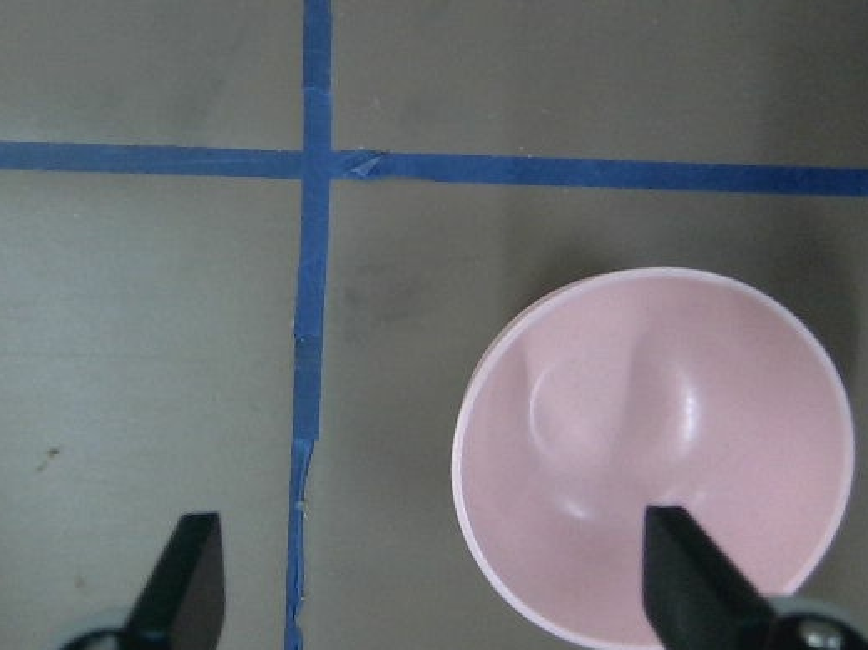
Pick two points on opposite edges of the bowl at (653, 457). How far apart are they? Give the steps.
Physical span ≈ 12.5 cm
Opposite edges: (465, 538), (834, 367)
Span in the image = sqrt((834 - 465)^2 + (538 - 367)^2) = 407 px
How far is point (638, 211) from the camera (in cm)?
27.8
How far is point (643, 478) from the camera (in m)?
0.285
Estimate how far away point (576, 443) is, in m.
0.285
